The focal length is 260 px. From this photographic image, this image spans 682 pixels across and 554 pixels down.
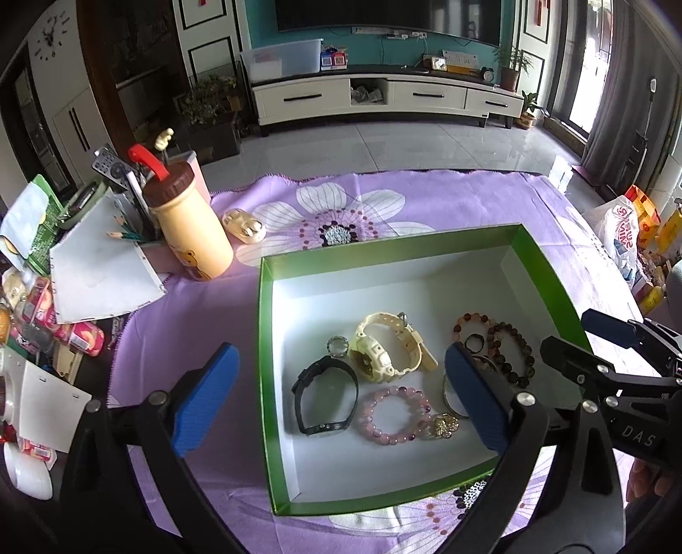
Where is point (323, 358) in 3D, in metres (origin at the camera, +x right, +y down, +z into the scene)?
(-0.015, 0.076, 0.218)

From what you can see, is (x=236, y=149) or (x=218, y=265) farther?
(x=236, y=149)

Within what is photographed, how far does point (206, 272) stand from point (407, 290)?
0.781 ft

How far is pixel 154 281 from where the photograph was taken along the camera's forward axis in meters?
0.255

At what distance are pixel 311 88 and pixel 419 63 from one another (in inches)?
35.15

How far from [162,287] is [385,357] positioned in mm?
259

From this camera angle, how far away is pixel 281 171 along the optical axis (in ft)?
4.157

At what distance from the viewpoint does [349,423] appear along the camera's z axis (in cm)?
18.8

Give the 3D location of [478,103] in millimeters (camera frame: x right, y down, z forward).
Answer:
(1005, -1223, 1440)

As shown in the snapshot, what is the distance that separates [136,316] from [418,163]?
1.368m

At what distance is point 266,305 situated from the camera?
21.1 cm

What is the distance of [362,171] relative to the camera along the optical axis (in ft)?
4.008

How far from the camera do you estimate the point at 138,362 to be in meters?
0.229

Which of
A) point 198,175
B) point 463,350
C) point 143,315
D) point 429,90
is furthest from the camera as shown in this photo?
point 429,90

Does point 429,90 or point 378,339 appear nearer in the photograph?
point 378,339

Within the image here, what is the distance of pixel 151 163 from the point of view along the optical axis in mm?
200

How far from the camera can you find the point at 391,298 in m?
0.272

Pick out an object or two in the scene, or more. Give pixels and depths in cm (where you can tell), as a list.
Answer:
- cream watch (384, 350)
- black watch (326, 394): 21.5 cm
- pink bead bracelet (394, 416)
- green box (550, 273): 19.9 cm
